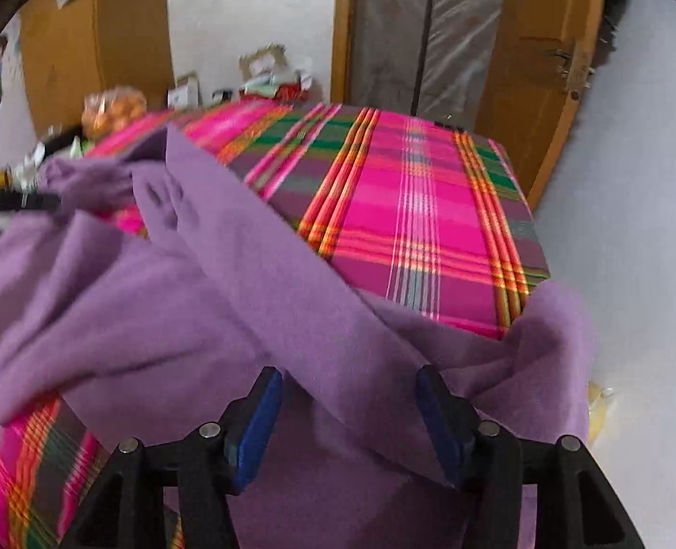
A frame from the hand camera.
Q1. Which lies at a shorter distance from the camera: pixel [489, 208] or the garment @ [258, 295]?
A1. garment @ [258, 295]

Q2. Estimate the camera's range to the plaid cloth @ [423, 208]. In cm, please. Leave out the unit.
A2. 24.4

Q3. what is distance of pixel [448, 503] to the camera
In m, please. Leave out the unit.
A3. 0.092

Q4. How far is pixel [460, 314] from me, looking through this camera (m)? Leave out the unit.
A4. 0.169

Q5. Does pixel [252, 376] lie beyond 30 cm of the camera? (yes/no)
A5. No.

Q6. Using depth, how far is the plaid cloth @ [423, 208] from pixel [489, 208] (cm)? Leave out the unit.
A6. 7.4

